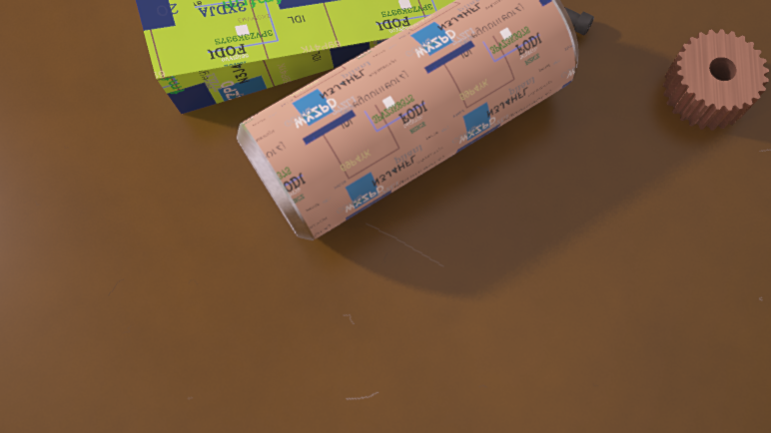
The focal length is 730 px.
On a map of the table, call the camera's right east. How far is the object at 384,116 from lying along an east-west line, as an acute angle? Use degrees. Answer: 32°
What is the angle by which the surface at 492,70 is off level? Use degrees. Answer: 35°
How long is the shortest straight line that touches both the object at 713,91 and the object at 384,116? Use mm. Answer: 44 millimetres
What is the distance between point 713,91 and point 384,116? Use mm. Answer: 142 millimetres
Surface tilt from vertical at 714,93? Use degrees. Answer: 90°
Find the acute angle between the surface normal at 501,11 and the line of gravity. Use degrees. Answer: 4°
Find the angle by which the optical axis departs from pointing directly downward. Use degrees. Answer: 19°
